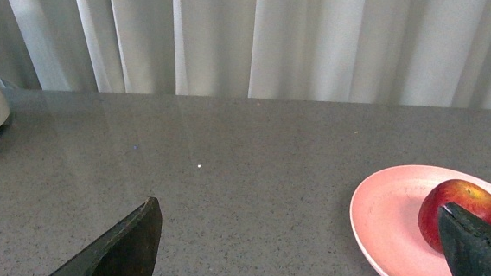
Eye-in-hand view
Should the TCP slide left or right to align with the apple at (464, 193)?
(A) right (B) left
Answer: A
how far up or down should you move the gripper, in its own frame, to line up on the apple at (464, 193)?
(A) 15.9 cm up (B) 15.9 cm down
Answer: B
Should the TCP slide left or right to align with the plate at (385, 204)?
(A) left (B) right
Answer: B
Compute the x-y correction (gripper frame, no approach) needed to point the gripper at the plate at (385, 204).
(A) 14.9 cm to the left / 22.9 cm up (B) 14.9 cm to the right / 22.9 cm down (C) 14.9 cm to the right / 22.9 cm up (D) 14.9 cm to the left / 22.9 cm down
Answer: B
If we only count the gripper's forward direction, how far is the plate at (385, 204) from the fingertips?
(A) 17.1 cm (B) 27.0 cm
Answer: B
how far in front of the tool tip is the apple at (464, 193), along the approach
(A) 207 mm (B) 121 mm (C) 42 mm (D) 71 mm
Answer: A
